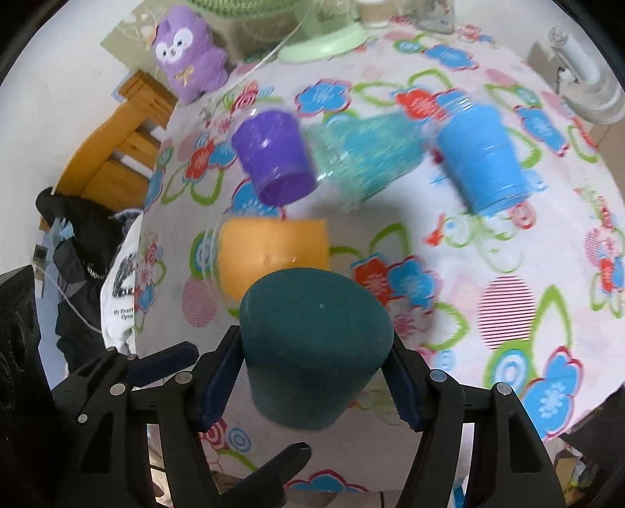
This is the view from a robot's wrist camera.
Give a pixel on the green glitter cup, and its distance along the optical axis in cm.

(x=367, y=160), 14.7 centimeters

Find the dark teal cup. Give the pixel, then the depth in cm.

(x=312, y=344), 8.0 centimeters

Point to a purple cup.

(x=273, y=160)

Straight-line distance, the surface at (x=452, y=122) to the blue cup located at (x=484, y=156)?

Approximately 3.5 centimeters

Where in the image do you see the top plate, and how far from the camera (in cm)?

Top plate not visible

